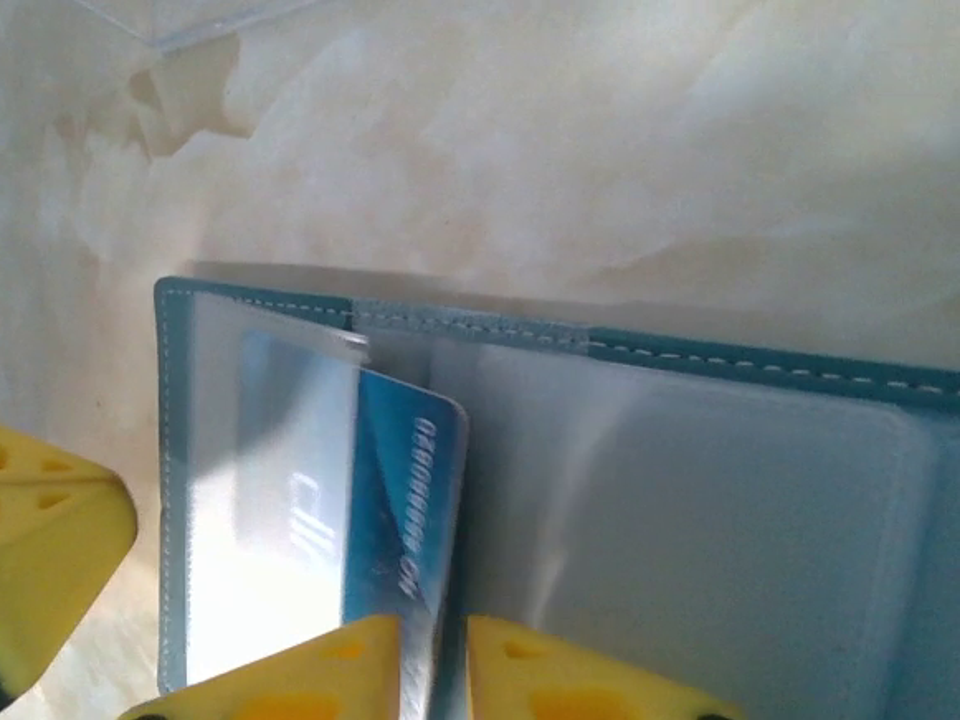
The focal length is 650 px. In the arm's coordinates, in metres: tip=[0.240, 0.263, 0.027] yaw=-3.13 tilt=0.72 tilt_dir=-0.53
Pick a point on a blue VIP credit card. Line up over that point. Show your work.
Blue VIP credit card: pixel (410, 433)
Spot straight below the gripper: (454, 636)
Offset right in the image: about -0.007 m
Offset up in the image: about 0.030 m
Image right, in the arm's axes = (cos(yaw), sin(yaw)) = (cos(-3.13), sin(-3.13)) = (-1.000, -0.012)
Image up, in the arm's axes = (-sin(yaw), cos(yaw)) = (0.012, -1.000)
Move = offset right * image right + offset up * image up = -0.007 * (-1.000, -0.012) + 0.030 * (0.012, -1.000) = (0.007, -0.030) m
Goal = tip + move = (0.240, 0.263) + (0.007, -0.030) = (0.247, 0.233) m
Length of the move = sqrt(0.007^2 + (-0.030)^2) = 0.031 m
Already lined up (within 0.02 m)? 0.031 >= 0.02, so no
